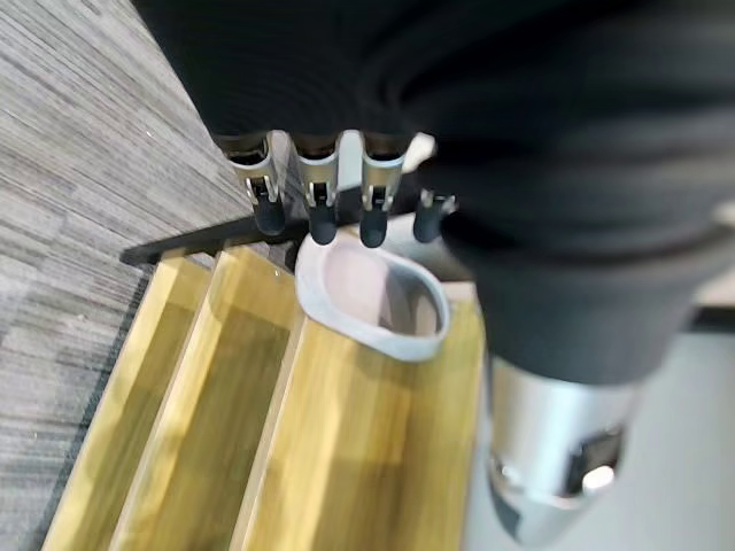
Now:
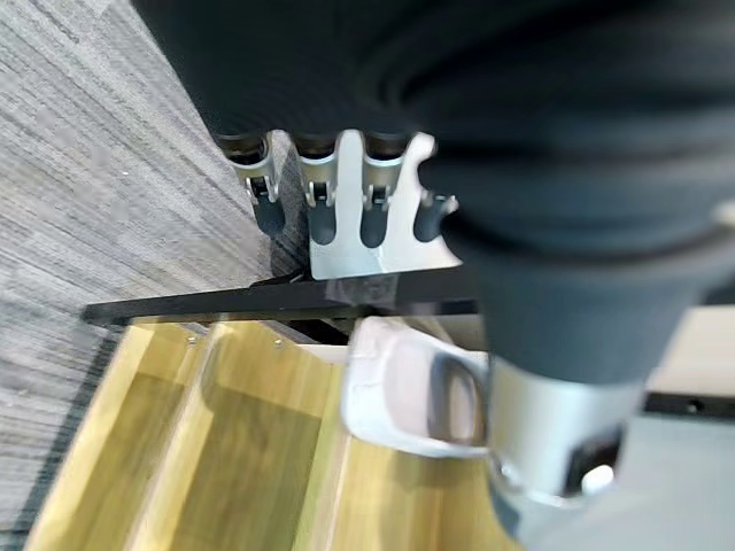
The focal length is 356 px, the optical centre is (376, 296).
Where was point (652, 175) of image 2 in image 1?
on the gripper
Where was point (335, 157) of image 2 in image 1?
on the gripper
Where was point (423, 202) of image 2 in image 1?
on the gripper
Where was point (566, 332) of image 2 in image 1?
on the gripper
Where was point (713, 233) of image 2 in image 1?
on the gripper
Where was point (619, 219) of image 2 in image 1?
on the gripper
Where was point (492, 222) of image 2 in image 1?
on the gripper
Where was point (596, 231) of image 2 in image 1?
on the gripper
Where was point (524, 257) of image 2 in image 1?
on the gripper
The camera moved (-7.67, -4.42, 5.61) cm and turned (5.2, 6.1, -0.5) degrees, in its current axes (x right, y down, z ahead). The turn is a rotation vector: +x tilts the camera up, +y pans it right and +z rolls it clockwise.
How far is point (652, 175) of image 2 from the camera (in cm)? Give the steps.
Match in image 1: it moves with the camera, so can't triangulate
Depth by eye ≈ 4.0 cm
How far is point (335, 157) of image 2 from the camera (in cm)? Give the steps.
Match in image 1: it moves with the camera, so can't triangulate
Depth by eye ≈ 13.4 cm
